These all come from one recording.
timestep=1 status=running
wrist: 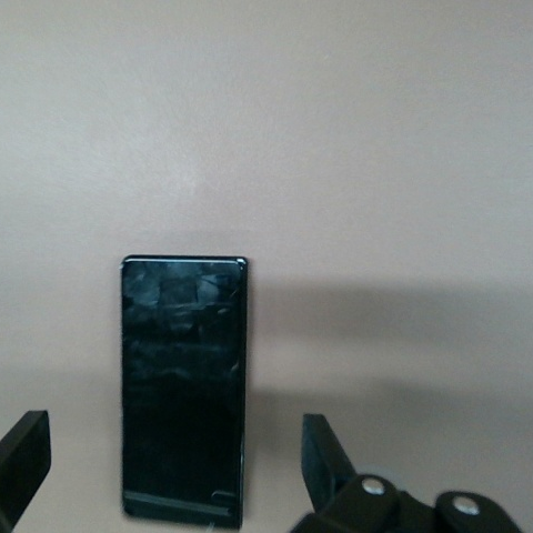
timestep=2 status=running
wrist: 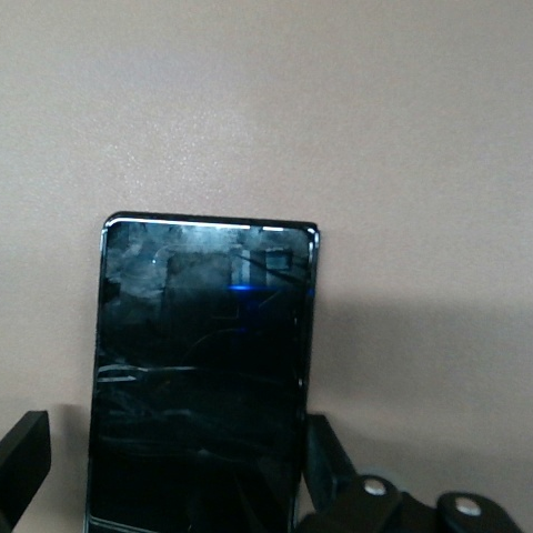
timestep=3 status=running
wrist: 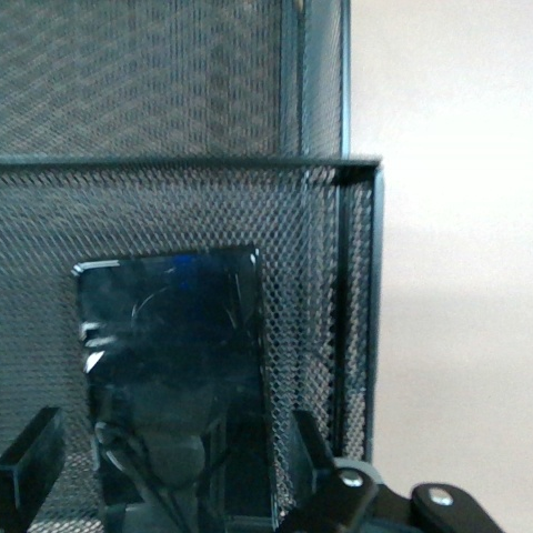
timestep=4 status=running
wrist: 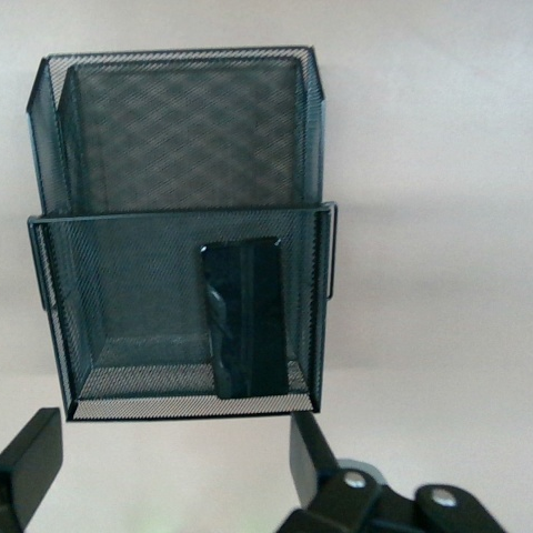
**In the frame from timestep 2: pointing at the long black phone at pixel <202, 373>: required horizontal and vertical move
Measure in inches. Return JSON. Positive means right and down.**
{"right_in": 0.3, "down_in": -1.1}

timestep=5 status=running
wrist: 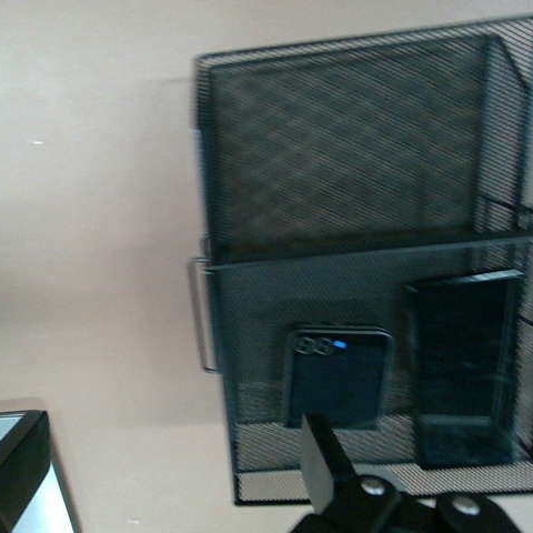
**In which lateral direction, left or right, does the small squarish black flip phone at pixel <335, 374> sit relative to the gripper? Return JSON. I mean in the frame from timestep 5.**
{"value": "right"}

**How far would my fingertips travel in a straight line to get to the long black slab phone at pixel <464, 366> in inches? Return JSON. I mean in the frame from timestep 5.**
{"value_in": 9.3}

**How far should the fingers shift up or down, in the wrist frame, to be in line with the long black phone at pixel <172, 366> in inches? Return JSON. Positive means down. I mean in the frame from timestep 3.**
{"down_in": -0.9}

